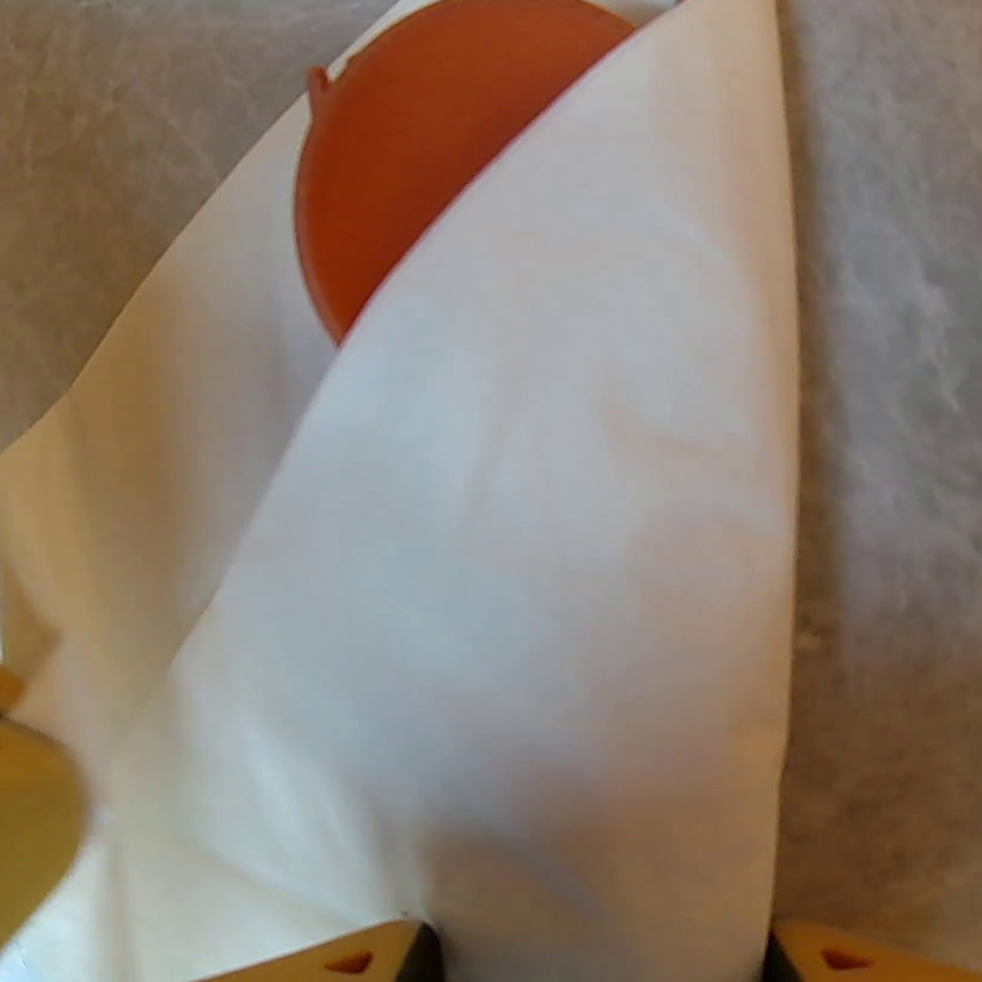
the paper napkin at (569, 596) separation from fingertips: 4.8 cm.
